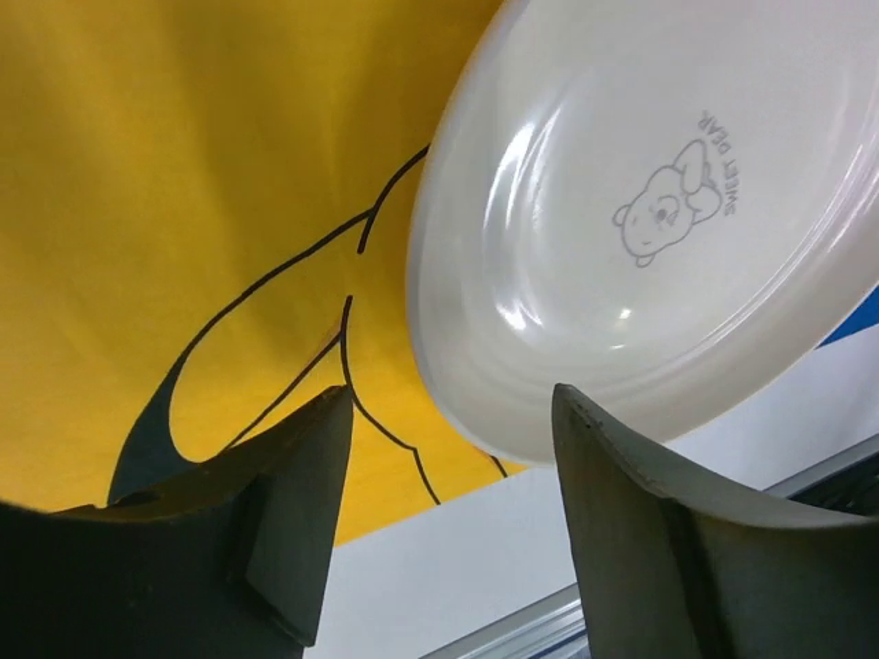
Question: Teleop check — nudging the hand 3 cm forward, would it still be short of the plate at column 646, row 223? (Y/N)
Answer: Y.

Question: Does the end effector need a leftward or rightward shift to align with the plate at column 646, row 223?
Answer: Right.

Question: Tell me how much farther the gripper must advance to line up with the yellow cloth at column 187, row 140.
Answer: 2.1 cm from the fingertips.

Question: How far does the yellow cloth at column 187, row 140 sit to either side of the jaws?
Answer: About 5.6 cm left.

